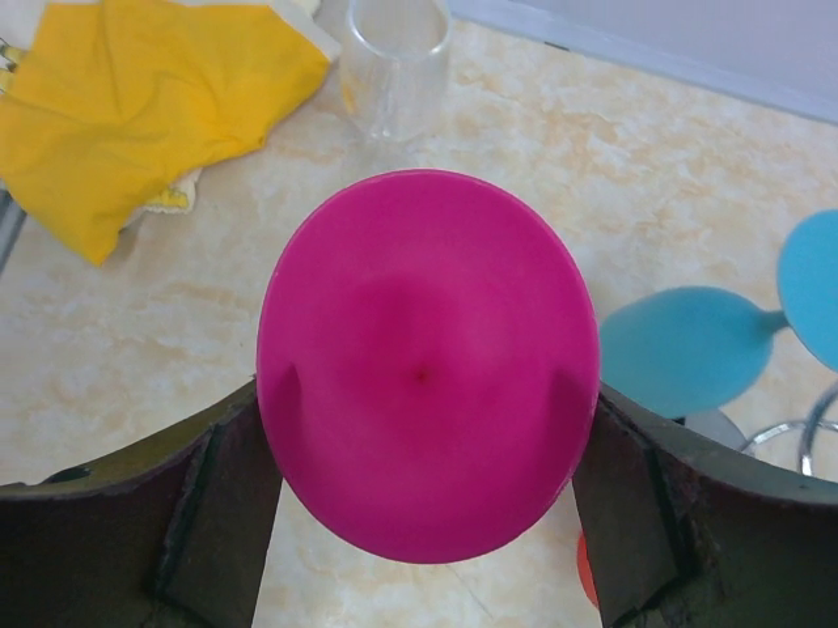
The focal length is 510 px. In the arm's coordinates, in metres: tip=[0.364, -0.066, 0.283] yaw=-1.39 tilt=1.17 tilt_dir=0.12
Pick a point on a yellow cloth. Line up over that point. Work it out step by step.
Yellow cloth: pixel (132, 94)
Where the gripper would land: (428, 380)
Offset right in the picture ≈ -0.204 m
Offset up in the picture ≈ 0.251 m
Picture right, in the arm's axes = (cos(yaw), sin(yaw)) = (cos(-1.39), sin(-1.39)) = (0.180, -0.984)
Picture up, in the arm's axes = (-sin(yaw), cos(yaw)) = (0.984, 0.180)
Move = offset right × picture right + offset up × picture up = -0.204 × (0.180, -0.984) + 0.251 × (0.984, 0.180) = (0.210, 0.246) m
Goal = tip + move = (0.364, -0.066) + (0.210, 0.246) = (0.574, 0.180) m
Length of the move = √(0.210² + 0.246²) = 0.323 m
Lined up before the move (within 0.02 m)? 0.323 ≥ 0.02, so no
